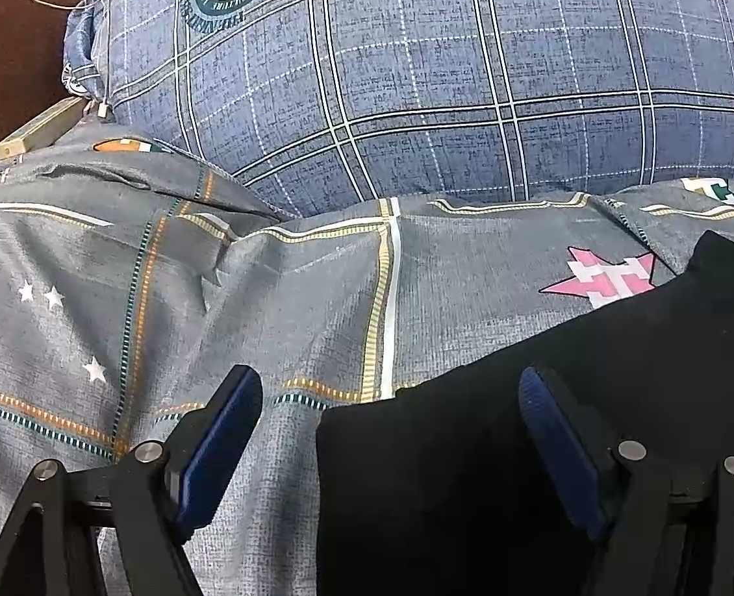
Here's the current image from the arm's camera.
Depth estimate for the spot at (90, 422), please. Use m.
0.190 m

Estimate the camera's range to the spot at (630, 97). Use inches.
11.6 in

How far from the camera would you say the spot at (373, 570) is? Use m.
0.111 m

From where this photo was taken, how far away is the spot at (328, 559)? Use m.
0.115 m

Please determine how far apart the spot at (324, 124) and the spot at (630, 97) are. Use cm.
30.6 cm

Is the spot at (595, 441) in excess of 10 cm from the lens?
no

